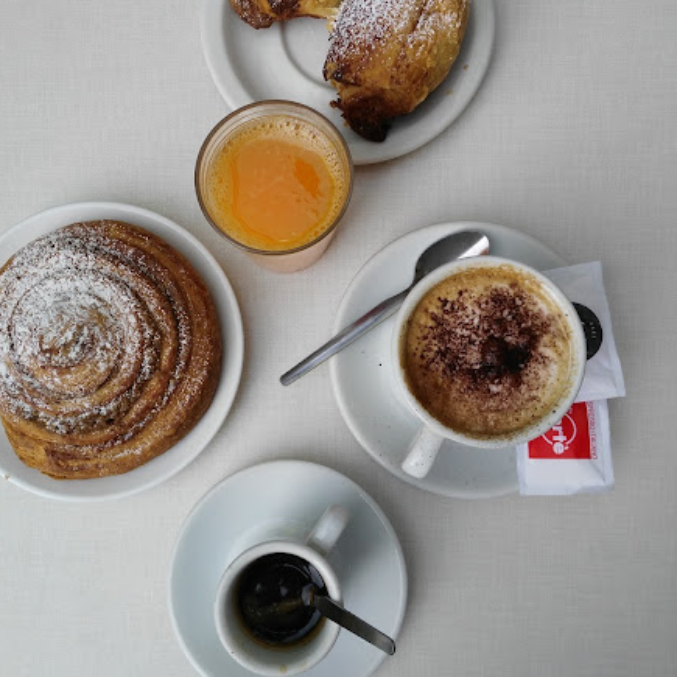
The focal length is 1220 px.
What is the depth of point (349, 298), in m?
0.627
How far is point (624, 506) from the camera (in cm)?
64.0
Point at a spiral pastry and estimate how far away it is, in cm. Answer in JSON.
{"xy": [98, 347], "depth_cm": 60.3}
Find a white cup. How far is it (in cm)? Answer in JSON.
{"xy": [430, 422], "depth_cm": 56.6}
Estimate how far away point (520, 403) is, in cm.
58.4
